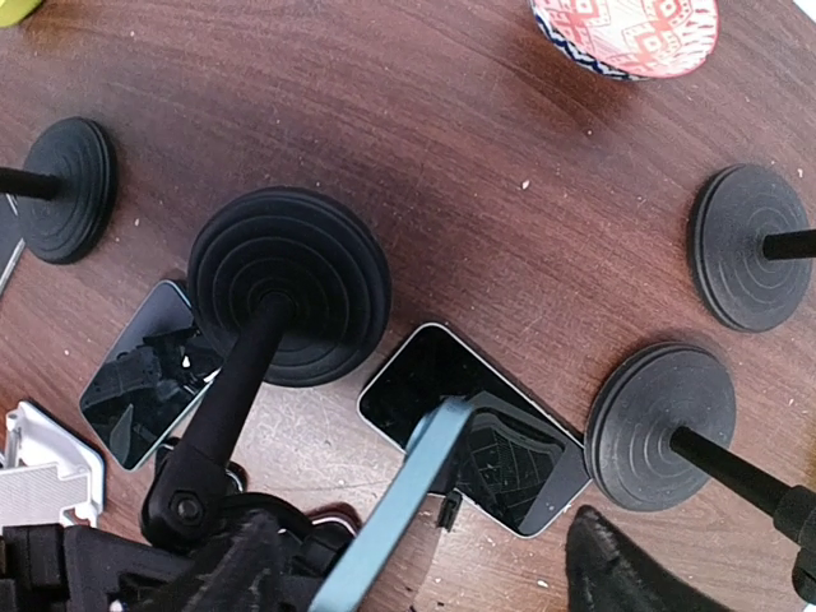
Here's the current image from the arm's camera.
<question>With respect to the picture, does the phone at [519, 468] head down or up to reach the patterned bowl at [621, 38]?</question>
<answer>up</answer>
<question>Does the phone sit right of your fingertips? Answer yes or no.</question>
<answer>Yes.</answer>
<question>Is the claw right of the patterned bowl at [621, 38]? Answer yes or no.</question>
<answer>No.</answer>
<question>If the gripper moves 6 cm straight forward, do its fingertips overshoot the position level with the phone? Answer yes or no.</question>
<answer>No.</answer>
